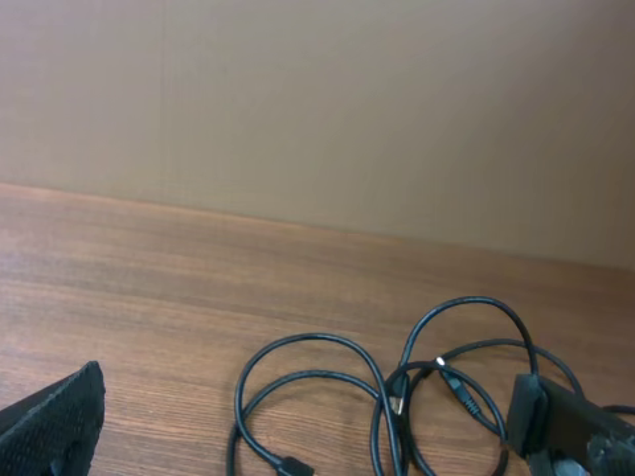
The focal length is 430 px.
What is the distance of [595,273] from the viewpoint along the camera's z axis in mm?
624

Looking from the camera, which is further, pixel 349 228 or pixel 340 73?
pixel 349 228

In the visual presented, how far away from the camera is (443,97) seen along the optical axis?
553mm

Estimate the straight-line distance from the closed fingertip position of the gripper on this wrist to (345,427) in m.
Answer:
0.247

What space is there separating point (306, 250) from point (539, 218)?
343 mm

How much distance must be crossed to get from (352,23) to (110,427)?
19.30 inches

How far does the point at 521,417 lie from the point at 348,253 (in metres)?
0.479

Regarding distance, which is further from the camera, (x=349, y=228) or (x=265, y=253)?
(x=349, y=228)

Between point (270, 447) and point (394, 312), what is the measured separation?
0.213m

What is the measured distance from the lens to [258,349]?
379mm

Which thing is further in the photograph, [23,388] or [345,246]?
[345,246]

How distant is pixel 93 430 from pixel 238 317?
33.0 centimetres

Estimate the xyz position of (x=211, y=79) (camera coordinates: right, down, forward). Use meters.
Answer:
(-0.139, -0.206, 0.555)

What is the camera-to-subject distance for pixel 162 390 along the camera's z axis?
1.061ft

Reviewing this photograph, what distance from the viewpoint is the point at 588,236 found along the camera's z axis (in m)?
0.629

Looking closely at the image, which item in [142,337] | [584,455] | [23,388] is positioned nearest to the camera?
[584,455]

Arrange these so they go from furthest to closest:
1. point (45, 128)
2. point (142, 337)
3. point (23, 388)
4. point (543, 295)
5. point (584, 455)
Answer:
point (45, 128), point (543, 295), point (142, 337), point (23, 388), point (584, 455)

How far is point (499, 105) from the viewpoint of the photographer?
1.819 ft

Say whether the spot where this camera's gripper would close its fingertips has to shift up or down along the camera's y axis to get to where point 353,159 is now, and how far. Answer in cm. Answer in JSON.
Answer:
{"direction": "up", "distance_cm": 14.3}

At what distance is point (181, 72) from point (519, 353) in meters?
0.517

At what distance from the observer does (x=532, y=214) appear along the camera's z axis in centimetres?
61.8

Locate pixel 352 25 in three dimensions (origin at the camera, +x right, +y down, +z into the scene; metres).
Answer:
(0.043, -0.259, 0.521)

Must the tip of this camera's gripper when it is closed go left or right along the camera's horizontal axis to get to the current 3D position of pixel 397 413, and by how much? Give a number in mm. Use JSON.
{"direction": "right", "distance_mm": 62}

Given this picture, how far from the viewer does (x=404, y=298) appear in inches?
19.34

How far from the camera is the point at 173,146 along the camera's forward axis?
0.595 metres

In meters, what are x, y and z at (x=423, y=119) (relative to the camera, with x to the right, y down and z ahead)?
(0.140, -0.156, 0.567)

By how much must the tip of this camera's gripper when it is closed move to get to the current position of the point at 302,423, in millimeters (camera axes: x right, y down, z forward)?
(-10, 101, 219)
